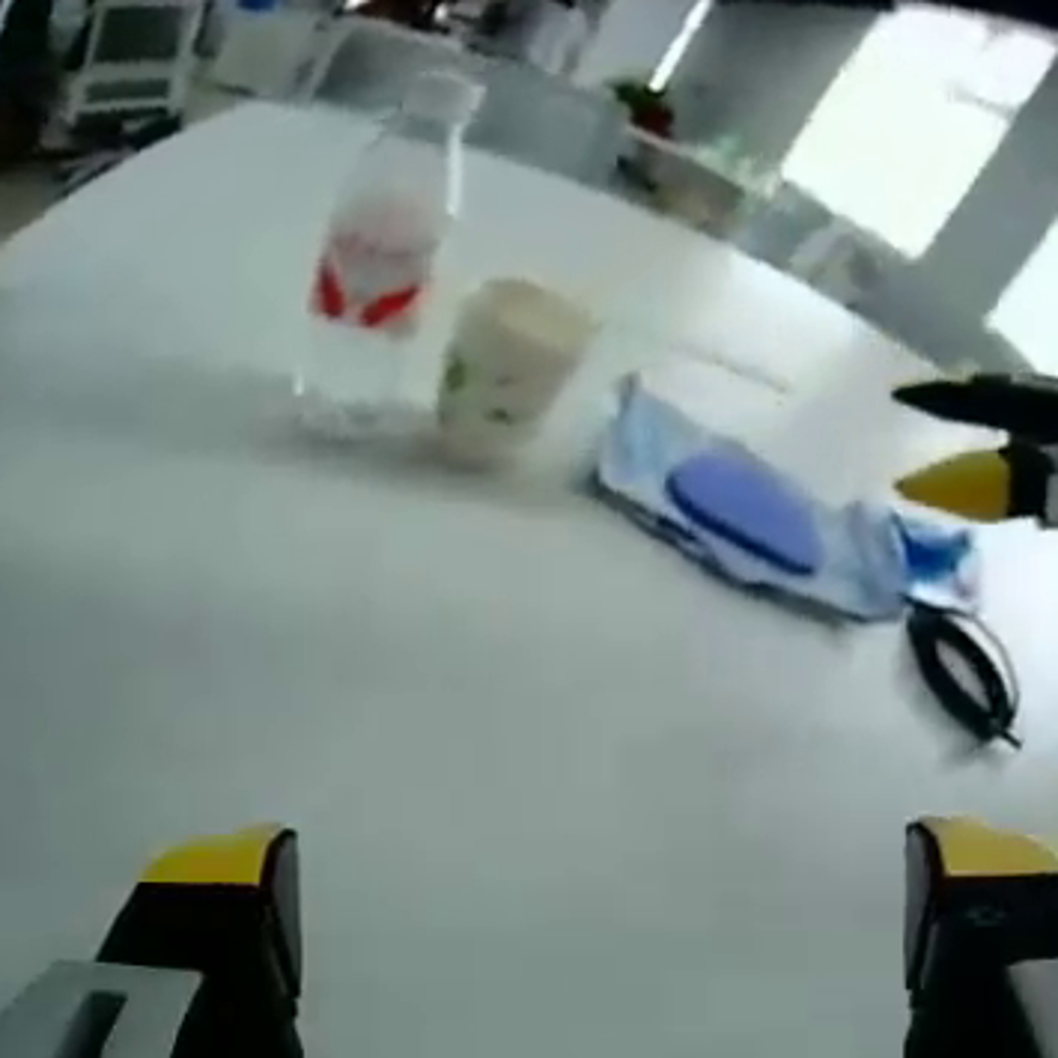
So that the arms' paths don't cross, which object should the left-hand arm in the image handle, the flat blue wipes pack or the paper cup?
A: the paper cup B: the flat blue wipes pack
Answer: A: the paper cup
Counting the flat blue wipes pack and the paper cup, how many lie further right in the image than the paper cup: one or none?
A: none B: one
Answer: B: one
